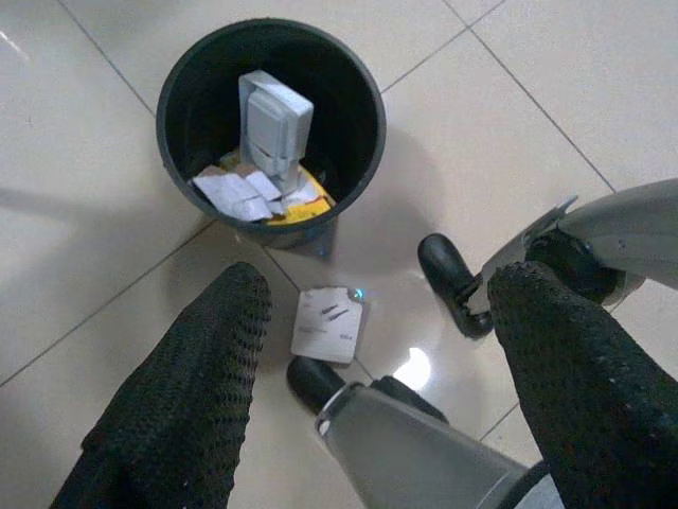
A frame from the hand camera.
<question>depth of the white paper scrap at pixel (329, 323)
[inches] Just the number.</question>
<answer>26</answer>
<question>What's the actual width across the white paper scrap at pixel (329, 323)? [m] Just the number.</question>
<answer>0.10</answer>
